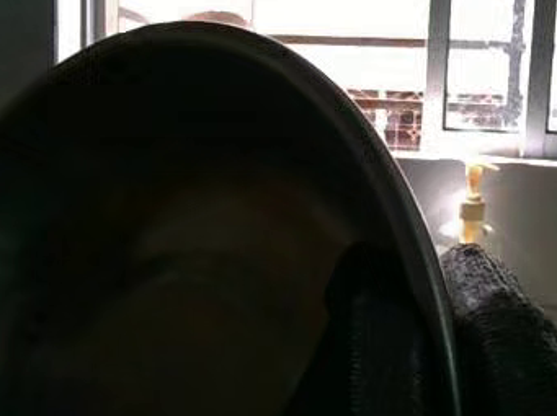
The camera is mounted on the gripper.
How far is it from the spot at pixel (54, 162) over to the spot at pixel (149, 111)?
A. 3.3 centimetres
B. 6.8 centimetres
A. 3.3 centimetres
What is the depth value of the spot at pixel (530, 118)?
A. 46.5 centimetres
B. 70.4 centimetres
B. 70.4 centimetres
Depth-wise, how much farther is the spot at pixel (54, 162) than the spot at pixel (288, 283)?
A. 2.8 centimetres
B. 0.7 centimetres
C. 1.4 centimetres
A. 2.8 centimetres
